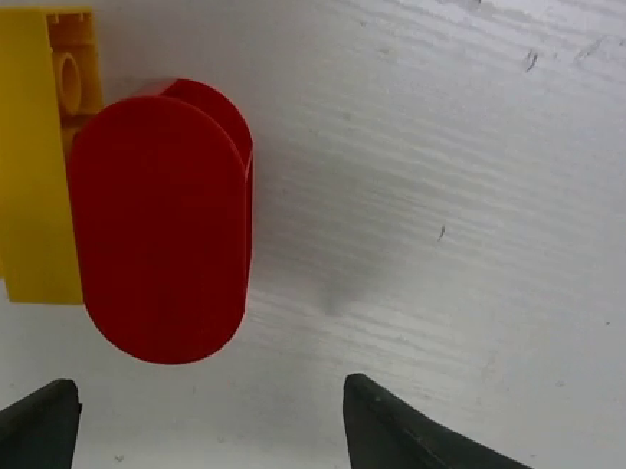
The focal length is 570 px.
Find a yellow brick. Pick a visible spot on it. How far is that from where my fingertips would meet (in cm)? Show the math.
Where the fingertips would meet: at (210, 388), depth ≈ 14.9 cm
Yellow brick: at (26, 167), depth ≈ 11.8 cm
Ahead = object depth - fingertip depth = 11.8 - 14.9 = -3.1 cm
Right of the fingertips ≈ -3.7 cm
Down from the fingertips ≈ -5.0 cm
Straight-line distance = √(ahead² + right² + down²) = √((-3.1)² + (-3.7)² + (-5.0)²) = 6.9 cm
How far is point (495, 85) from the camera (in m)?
0.134
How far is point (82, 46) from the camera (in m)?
0.126
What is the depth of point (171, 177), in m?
0.112
